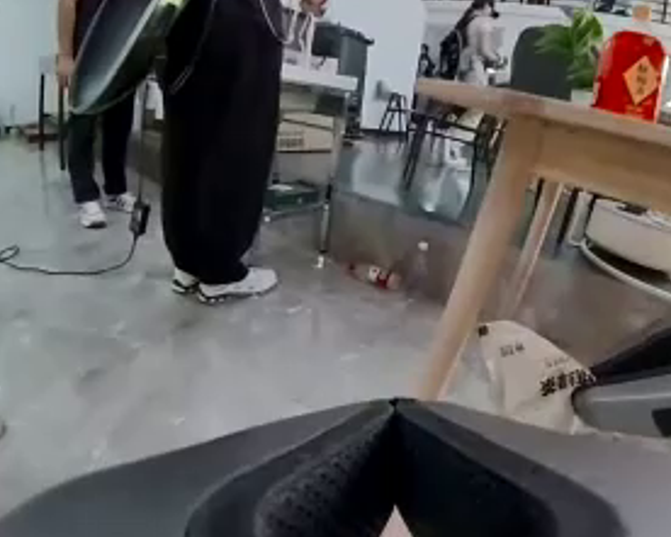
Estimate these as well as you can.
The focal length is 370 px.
Distance of the surface at (402, 251) from the lens?

1466 mm.

How far back from the lens is the surface at (115, 151)?

1782 mm.

Can you tell how far the surface at (147, 404) is from the camera?

818 mm.

At what distance from the camera does the surface at (643, 375) appear?

154 mm.

Tell me the distance from the viewpoint to the surface at (57, 229).

1554 mm.

Tell me the distance from the viewpoint to the surface at (151, 27).

657 mm.

Depth reading at the surface at (241, 30)?

808 mm.

